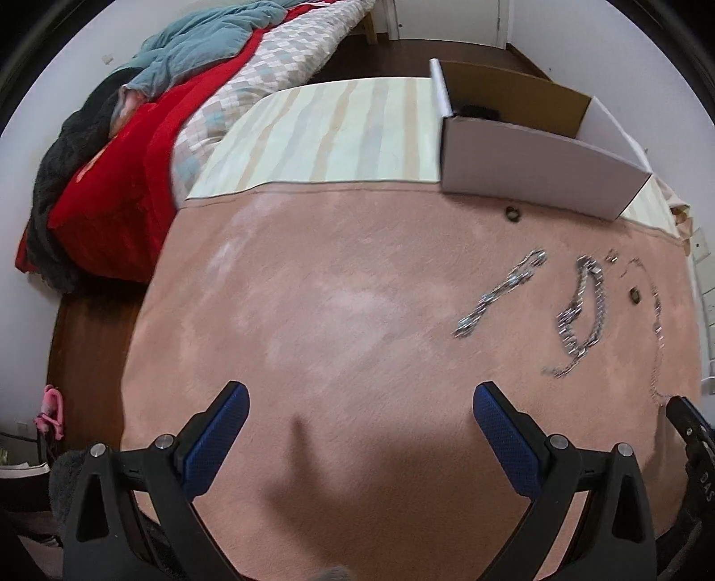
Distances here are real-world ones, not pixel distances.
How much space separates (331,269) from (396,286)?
0.045 metres

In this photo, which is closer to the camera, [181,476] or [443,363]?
[181,476]

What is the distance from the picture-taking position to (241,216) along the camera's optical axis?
215 millimetres

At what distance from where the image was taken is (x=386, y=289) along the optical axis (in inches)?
6.78

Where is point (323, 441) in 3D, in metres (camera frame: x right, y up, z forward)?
(-0.021, -0.080, 0.144)

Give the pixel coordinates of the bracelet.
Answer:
[500, 291]

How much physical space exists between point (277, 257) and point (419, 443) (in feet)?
0.515

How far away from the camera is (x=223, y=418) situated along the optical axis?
85 millimetres

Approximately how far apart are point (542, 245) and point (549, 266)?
1.8cm

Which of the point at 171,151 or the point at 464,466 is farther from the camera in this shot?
the point at 171,151

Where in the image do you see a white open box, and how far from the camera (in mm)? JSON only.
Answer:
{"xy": [536, 148], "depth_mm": 130}

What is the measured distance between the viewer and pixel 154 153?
24.0 cm

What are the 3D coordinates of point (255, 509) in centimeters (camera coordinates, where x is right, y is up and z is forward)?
(-6.7, -13.3, 13.0)

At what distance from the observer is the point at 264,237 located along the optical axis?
0.663ft

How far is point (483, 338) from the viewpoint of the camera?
0.499 feet

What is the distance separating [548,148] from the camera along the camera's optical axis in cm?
12.6

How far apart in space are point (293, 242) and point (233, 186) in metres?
0.112

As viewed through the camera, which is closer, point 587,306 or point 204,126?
point 587,306

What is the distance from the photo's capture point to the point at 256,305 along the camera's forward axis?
18.1cm
